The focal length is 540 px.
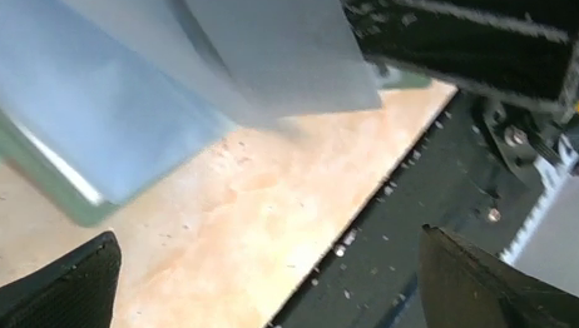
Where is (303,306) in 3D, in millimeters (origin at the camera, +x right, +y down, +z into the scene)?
(7, 75, 284)

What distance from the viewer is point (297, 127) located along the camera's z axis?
0.27 m

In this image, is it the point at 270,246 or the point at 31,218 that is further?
the point at 270,246

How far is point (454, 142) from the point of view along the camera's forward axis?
33.9 cm

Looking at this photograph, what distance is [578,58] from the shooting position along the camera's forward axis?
132 mm

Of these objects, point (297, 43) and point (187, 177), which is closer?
point (297, 43)

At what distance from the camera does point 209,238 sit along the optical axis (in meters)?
0.25

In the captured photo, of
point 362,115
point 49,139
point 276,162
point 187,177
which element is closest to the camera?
point 49,139

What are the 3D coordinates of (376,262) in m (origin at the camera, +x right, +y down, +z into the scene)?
(0.049, 0.056, 0.310)

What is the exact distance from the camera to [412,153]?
32.3 centimetres

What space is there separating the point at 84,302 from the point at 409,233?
23.7 cm

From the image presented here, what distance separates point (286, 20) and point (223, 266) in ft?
0.43

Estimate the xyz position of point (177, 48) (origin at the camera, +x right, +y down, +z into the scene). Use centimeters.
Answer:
(-3.8, -3.9, 18.2)

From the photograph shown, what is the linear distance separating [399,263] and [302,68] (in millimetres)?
179

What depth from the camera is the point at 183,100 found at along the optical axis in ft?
0.69

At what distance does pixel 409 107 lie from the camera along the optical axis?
0.32 m

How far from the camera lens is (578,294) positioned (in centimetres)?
43.7

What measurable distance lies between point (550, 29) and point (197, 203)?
161 millimetres

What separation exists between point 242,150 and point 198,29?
8.6cm

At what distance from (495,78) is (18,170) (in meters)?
0.17

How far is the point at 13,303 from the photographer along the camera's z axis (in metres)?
0.09

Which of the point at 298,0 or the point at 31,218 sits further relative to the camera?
the point at 31,218

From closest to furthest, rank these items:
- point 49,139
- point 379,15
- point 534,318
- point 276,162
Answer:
point 534,318 < point 379,15 < point 49,139 < point 276,162
